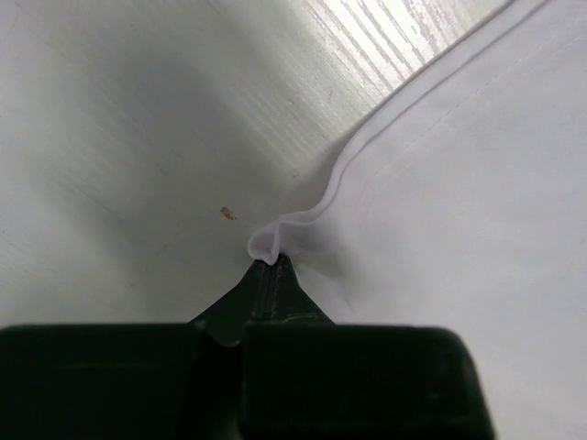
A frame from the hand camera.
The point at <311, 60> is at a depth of 11.2 cm.
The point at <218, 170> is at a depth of 12.9 cm.
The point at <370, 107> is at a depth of 12.1 cm.
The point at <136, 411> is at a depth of 3.0 cm.
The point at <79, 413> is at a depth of 3.0 cm.
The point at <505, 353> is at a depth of 18.9 cm.
